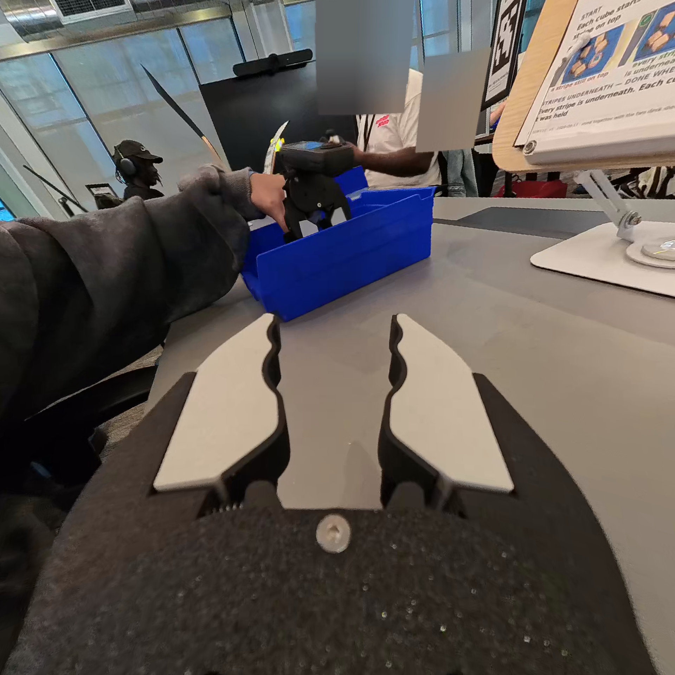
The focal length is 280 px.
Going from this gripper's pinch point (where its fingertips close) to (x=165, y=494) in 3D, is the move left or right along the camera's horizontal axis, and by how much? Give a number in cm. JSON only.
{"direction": "left", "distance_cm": 3.5}

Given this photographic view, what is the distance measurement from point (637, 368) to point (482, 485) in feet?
0.746

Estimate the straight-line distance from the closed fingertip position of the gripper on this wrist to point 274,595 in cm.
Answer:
11.2

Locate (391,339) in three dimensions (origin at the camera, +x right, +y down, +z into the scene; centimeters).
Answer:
(2.4, 0.1, 12.3)

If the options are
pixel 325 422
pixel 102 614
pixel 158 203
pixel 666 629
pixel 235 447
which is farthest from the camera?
pixel 158 203

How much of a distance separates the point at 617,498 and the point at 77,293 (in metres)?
0.528

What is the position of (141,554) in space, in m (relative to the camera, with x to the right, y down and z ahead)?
(-0.034, 0.038, 0.050)

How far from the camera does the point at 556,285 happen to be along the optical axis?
309 millimetres

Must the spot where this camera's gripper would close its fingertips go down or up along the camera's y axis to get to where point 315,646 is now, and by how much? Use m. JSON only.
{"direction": "down", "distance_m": 0.051}

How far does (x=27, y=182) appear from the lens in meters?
3.473

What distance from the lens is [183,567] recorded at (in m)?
0.045

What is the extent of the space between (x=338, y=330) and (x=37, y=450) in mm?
392

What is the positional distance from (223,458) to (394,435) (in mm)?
41

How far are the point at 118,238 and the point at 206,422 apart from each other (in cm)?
40.3

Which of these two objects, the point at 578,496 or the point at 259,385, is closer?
the point at 578,496

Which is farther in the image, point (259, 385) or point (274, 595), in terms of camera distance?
point (259, 385)

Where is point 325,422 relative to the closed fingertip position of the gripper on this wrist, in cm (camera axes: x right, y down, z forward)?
(-0.9, 7.9, 8.8)

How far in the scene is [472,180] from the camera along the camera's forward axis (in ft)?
4.084

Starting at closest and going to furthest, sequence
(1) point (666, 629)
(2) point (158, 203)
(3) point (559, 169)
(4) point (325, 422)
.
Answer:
(1) point (666, 629) < (4) point (325, 422) < (3) point (559, 169) < (2) point (158, 203)

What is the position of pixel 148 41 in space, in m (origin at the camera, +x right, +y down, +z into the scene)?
(-2.378, -3.729, 3.570)

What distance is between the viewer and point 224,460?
6.5cm

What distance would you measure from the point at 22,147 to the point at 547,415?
18.872ft

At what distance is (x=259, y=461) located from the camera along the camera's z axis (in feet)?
0.220

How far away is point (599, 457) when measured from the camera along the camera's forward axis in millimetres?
159

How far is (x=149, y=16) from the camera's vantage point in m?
3.135

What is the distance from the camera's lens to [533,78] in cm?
29.9

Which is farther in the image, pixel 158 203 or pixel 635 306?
pixel 158 203
